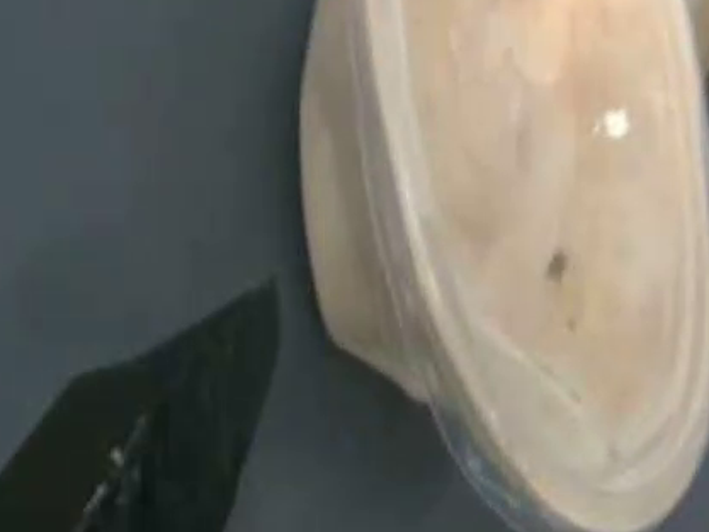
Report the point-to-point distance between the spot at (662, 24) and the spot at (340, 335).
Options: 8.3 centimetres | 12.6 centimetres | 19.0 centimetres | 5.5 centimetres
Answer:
12.6 centimetres
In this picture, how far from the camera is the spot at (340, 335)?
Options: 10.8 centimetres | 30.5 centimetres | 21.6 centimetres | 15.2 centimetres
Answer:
21.6 centimetres
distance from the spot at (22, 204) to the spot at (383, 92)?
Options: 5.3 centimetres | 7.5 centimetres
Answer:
7.5 centimetres
